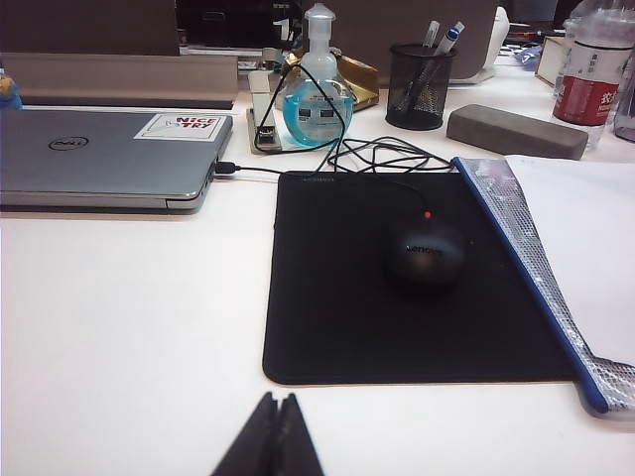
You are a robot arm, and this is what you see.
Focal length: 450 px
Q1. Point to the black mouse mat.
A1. (407, 288)

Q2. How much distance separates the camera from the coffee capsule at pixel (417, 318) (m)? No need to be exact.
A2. The camera can't see the coffee capsule from here.

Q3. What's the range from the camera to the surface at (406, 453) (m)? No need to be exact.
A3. It's roughly 0.23 m from the lens.

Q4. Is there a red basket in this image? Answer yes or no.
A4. no

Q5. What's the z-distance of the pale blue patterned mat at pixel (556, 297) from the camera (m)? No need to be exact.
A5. I don't see any pale blue patterned mat in this image.

